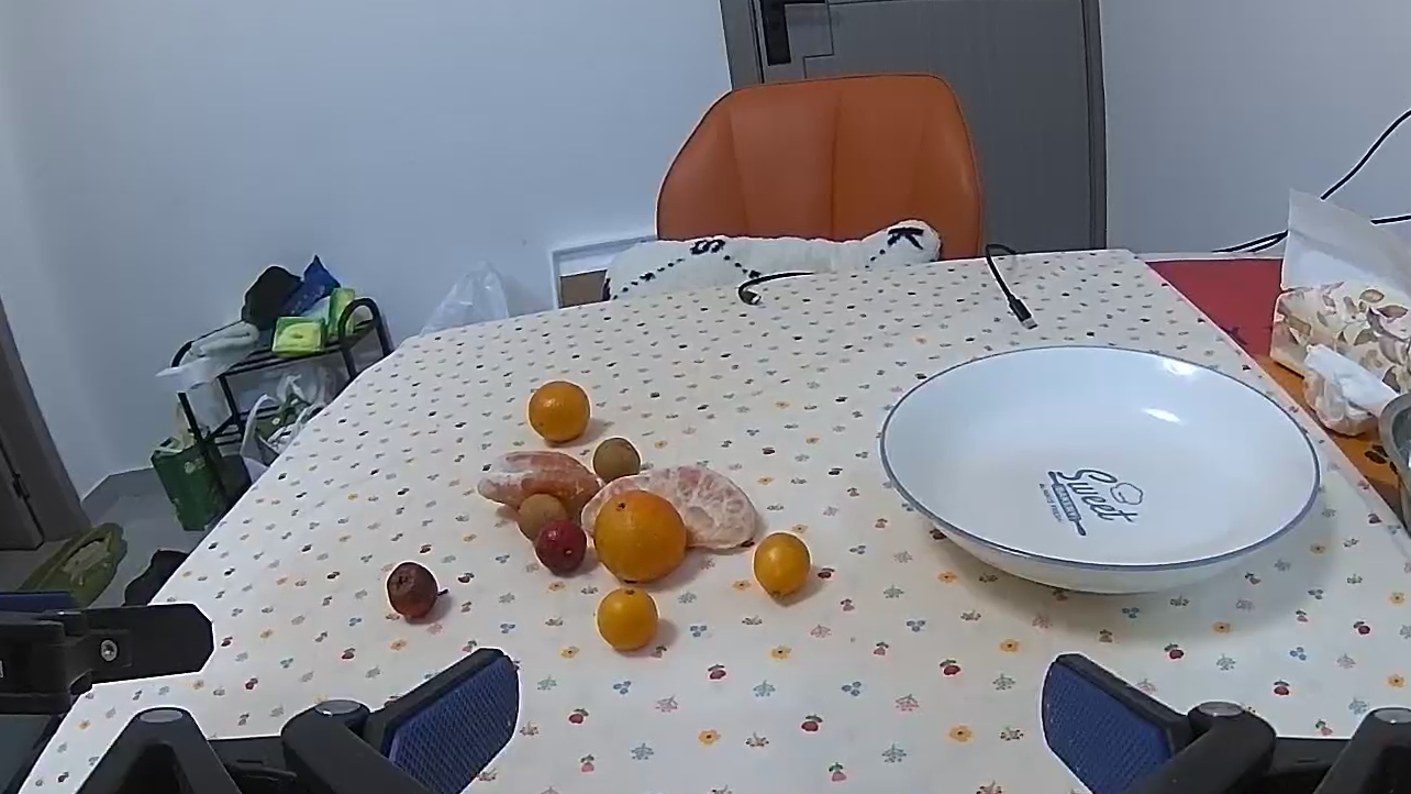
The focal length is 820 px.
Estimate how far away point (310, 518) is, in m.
0.455
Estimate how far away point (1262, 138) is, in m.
1.110
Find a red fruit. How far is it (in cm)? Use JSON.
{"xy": [560, 548], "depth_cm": 37.1}
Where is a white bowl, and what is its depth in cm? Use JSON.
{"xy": [1079, 467], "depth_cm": 39.4}
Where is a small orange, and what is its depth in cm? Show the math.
Pixel: (640, 532)
Edge pixels: (595, 538), (686, 532)
Size in the image = √((686 − 595)² + (538 − 532)²) = 91 px
Actual size ≈ 4.1 cm
Distance from the camera = focal length × actual size ÷ size in the image = 820 × 4.1 ÷ 91 = 36.9 cm
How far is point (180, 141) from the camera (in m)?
1.688
